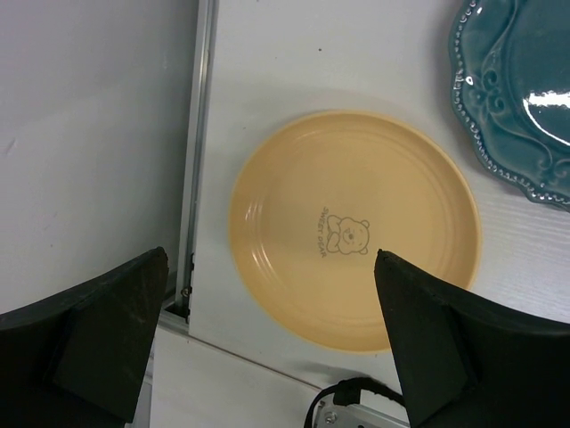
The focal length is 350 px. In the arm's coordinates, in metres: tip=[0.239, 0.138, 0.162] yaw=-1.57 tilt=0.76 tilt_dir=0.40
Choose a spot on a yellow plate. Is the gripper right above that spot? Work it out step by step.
Yellow plate: at (345, 185)
Going straight down, the gripper lands at: (342, 205)
Error right in the image ≈ 0.003 m
Error up in the image ≈ 0.017 m
Image right, in the arm's axes = (cos(yaw), sin(yaw)) = (cos(-1.57), sin(-1.57)) = (0.001, -1.000)
Image up, in the arm's axes = (-sin(yaw), cos(yaw)) = (1.000, 0.001)
Move = error right × image right + error up × image up = 0.003 × (0.001, -1.000) + 0.017 × (1.000, 0.001) = (0.017, -0.003) m
New position = tip + move = (0.239, 0.138) + (0.017, -0.003) = (0.256, 0.135) m
Length of the move = √(0.017² + (-0.003)²) = 0.017 m
Lined up (within 0.02 m)? 0.017 < 0.02, so yes
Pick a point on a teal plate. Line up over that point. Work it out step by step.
Teal plate: at (509, 45)
Going straight down, the gripper lands at: (342, 205)
Error right in the image ≈ 0.109 m
Error up in the image ≈ 0.111 m
Image right, in the arm's axes = (cos(yaw), sin(yaw)) = (cos(-1.57), sin(-1.57)) = (0.001, -1.000)
Image up, in the arm's axes = (-sin(yaw), cos(yaw)) = (1.000, 0.001)
Move = error right × image right + error up × image up = 0.109 × (0.001, -1.000) + 0.111 × (1.000, 0.001) = (0.111, -0.109) m
New position = tip + move = (0.239, 0.138) + (0.111, -0.109) = (0.350, 0.029) m
Length of the move = √(0.111² + (-0.109)²) = 0.156 m
Already lined up (within 0.02 m)? 0.156 ≥ 0.02, so no
